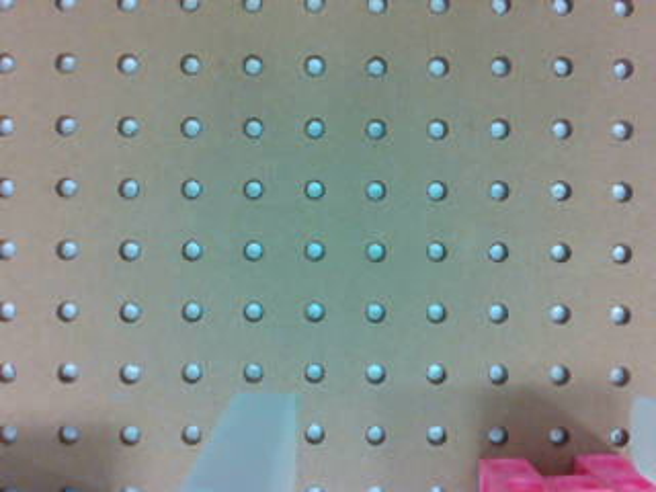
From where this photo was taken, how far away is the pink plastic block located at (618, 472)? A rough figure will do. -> About 24 centimeters
